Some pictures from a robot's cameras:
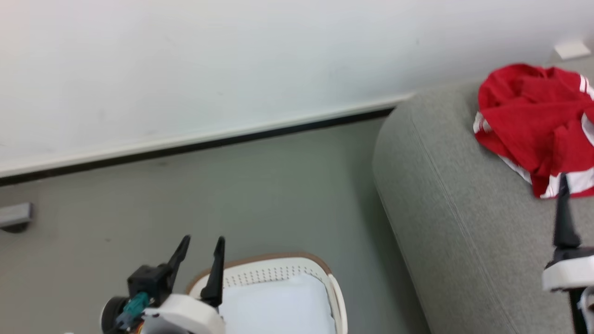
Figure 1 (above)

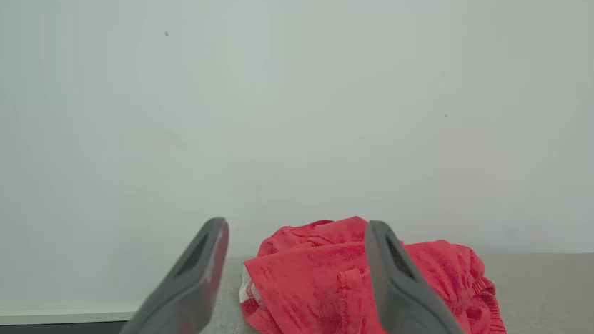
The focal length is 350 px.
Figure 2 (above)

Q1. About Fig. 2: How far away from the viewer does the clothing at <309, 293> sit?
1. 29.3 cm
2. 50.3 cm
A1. 1.

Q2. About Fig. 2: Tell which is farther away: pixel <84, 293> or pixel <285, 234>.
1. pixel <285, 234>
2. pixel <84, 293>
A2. 2.

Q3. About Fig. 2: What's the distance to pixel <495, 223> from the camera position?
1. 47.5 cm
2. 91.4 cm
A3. 2.

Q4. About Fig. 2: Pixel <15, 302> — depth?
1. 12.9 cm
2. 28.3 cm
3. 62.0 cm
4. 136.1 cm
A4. 3.

